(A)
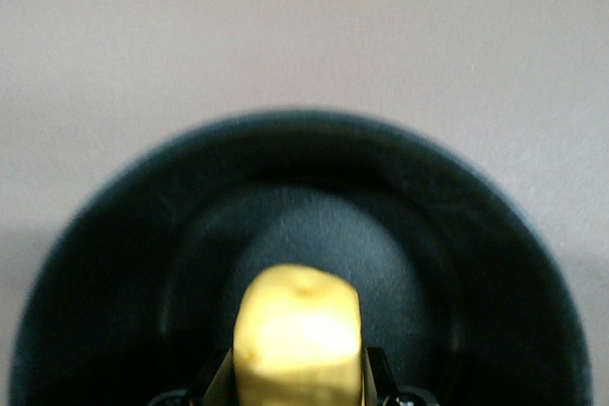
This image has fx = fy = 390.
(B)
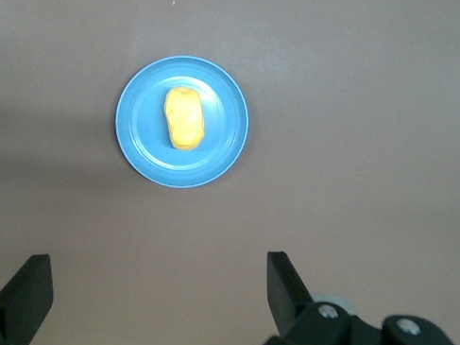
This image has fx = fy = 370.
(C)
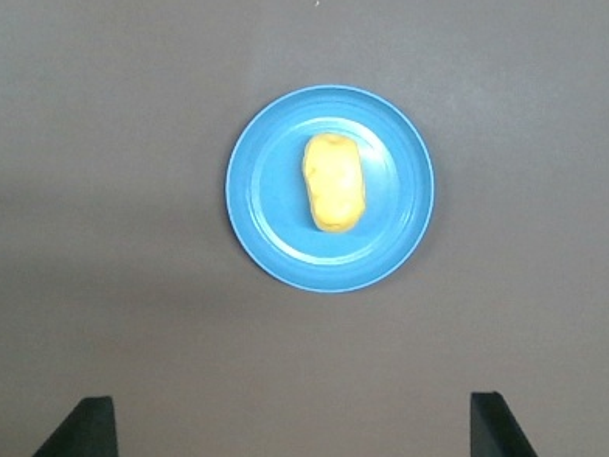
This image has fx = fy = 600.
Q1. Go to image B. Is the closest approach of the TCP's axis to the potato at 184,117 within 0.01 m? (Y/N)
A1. N

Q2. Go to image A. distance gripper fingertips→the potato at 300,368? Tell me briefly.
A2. Distance from the fingertips to the potato at 300,368: 0.023 m.

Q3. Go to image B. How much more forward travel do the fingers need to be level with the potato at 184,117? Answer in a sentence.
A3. The approach depth from the fingertips to the potato at 184,117 is about 0.356 m.

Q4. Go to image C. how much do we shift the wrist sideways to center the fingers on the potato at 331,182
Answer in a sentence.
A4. I need to move sideways to line up with the potato at 331,182, and the move is 0.013 m right.

